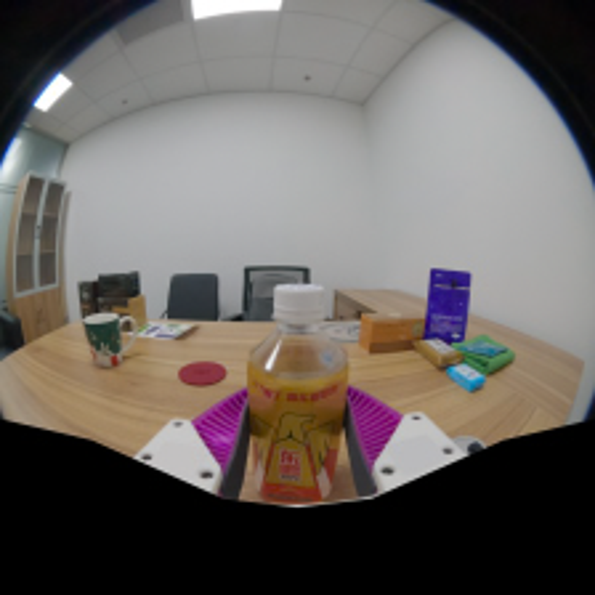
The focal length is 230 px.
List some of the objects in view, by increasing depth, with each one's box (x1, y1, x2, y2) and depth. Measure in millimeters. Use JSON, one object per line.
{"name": "blue small packet", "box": [446, 364, 486, 393], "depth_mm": 300}
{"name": "red round coaster", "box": [178, 361, 226, 385], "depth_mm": 364}
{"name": "tan small box", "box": [414, 340, 465, 369], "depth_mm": 385}
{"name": "tan small box", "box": [359, 313, 425, 353], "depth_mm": 485}
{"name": "purple pouch", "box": [425, 268, 470, 345], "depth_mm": 498}
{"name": "black office chair", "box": [228, 266, 311, 321], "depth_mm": 1322}
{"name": "black office chair", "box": [162, 274, 220, 321], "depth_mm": 1470}

